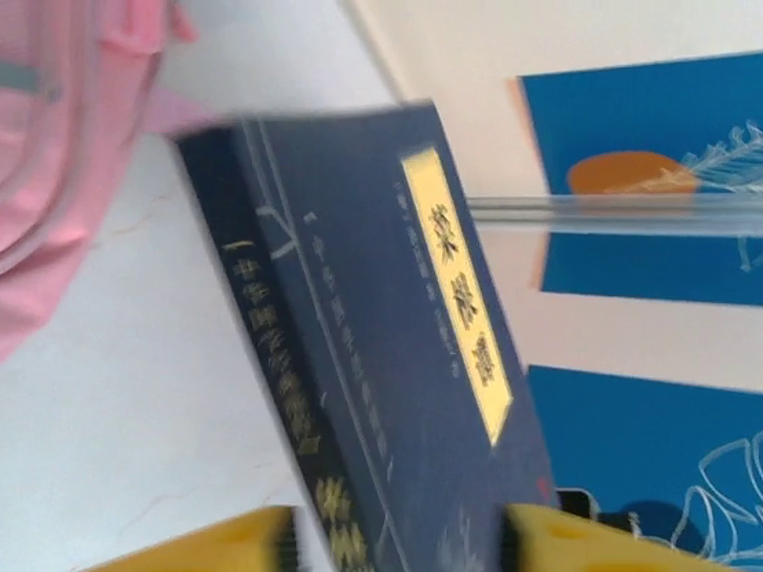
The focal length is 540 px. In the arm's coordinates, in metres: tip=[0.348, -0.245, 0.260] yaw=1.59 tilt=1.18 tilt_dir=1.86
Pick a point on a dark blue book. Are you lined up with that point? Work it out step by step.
Dark blue book: pixel (339, 221)
Where the gripper would land, going straight down: (361, 522)
Gap right in the picture ~ 0.020 m, after correcting for the viewing angle (in raw pixels, the point is left of the landing spot)
Gap up in the picture ~ 0.053 m
Picture right, in the arm's axes = (cos(yaw), sin(yaw)) = (cos(1.59), sin(1.59)) = (-0.019, 1.000)
Picture up, in the arm's axes = (-sin(yaw), cos(yaw)) = (-1.000, -0.019)
Move = gap right * picture right + gap up * picture up = 0.020 * (-0.019, 1.000) + 0.053 * (-1.000, -0.019) = (-0.053, 0.019) m
New position = tip + move = (0.348, -0.245) + (-0.053, 0.019) = (0.295, -0.226) m
Distance to move = sqrt((-0.053)**2 + 0.019**2) = 0.056 m
Lined up (within 0.02 m)? 0.056 >= 0.02, so no
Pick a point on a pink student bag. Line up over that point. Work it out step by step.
Pink student bag: pixel (51, 76)
Where the gripper would land, going straight down: (361, 522)
Gap right in the picture ~ 0.073 m, after correcting for the viewing angle (in raw pixels, the point is left of the landing spot)
Gap up in the picture ~ 0.110 m
Picture right, in the arm's axes = (cos(yaw), sin(yaw)) = (cos(1.59), sin(1.59)) = (-0.019, 1.000)
Picture up, in the arm's axes = (-sin(yaw), cos(yaw)) = (-1.000, -0.019)
Move = gap right * picture right + gap up * picture up = 0.073 * (-0.019, 1.000) + 0.110 * (-1.000, -0.019) = (-0.111, 0.071) m
New position = tip + move = (0.348, -0.245) + (-0.111, 0.071) = (0.237, -0.174) m
Distance to move = sqrt((-0.111)**2 + 0.071**2) = 0.132 m
Lined up to begin with (within 0.02 m)? 0.132 >= 0.02, so no
